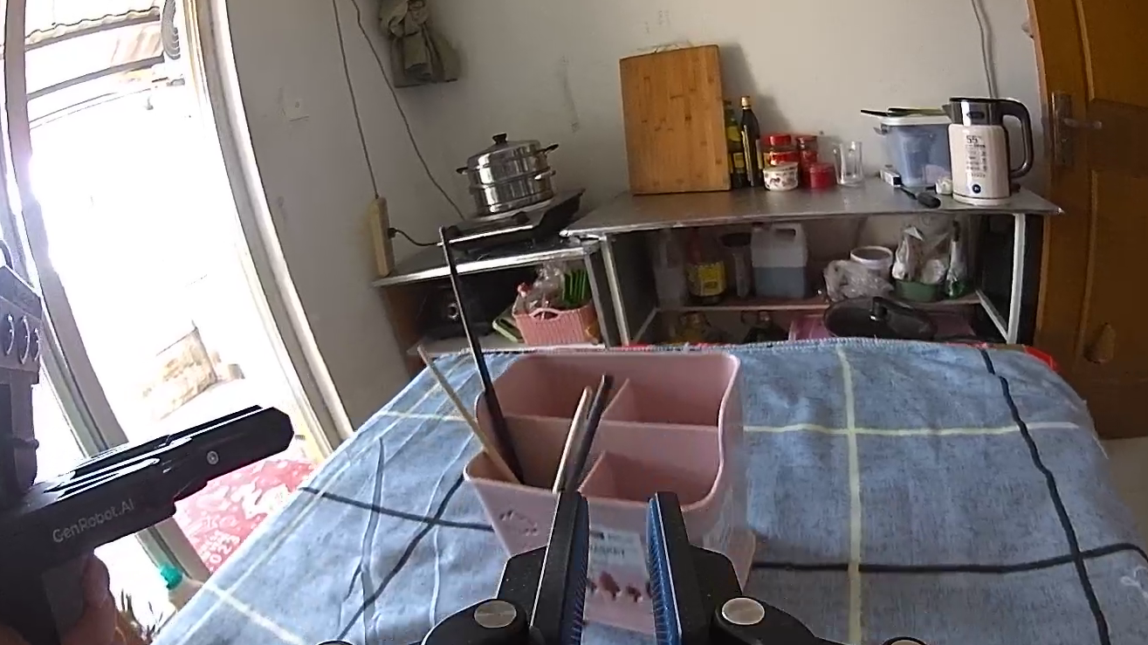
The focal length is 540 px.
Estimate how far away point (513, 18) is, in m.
1.460
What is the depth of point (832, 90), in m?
1.290
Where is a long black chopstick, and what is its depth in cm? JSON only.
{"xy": [487, 389], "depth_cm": 31.9}
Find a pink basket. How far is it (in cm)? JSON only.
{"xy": [652, 444], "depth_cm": 28.7}
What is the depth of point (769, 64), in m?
1.317
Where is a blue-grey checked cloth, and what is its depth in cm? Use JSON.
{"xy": [929, 491], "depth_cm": 33.4}
